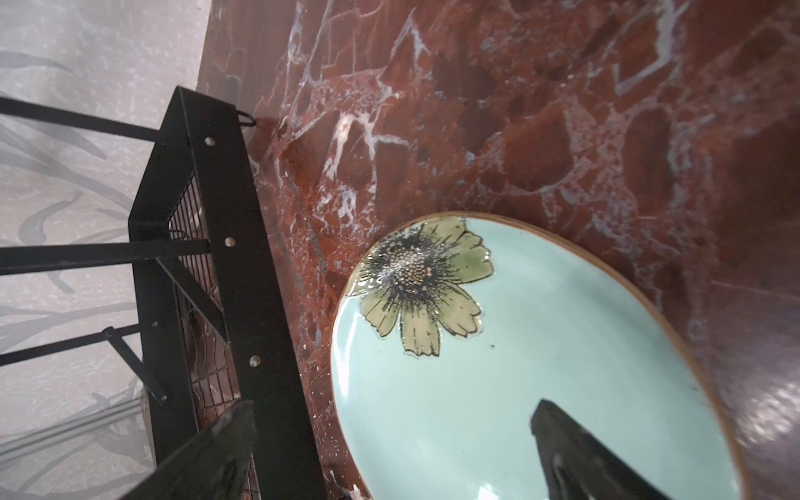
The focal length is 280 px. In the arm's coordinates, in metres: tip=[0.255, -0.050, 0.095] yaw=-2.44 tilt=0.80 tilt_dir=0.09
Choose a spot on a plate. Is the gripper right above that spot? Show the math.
Plate: pixel (487, 320)
Going straight down, the gripper lands at: (480, 344)
Error right in the picture ~ 0.004 m
Error up in the picture ~ 0.014 m
Picture right, in the arm's axes = (cos(yaw), sin(yaw)) = (cos(-2.44), sin(-2.44)) = (-0.764, -0.645)
Picture up, in the arm's axes = (-sin(yaw), cos(yaw)) = (0.645, -0.764)
Move = error right * picture right + error up * picture up = 0.004 * (-0.764, -0.645) + 0.014 * (0.645, -0.764) = (0.006, -0.013) m
New position = tip + move = (0.255, -0.050) + (0.006, -0.013) = (0.261, -0.063) m
Length of the move = sqrt(0.006**2 + (-0.013)**2) = 0.014 m
Lined up (within 0.02 m)? 0.014 < 0.02, so yes
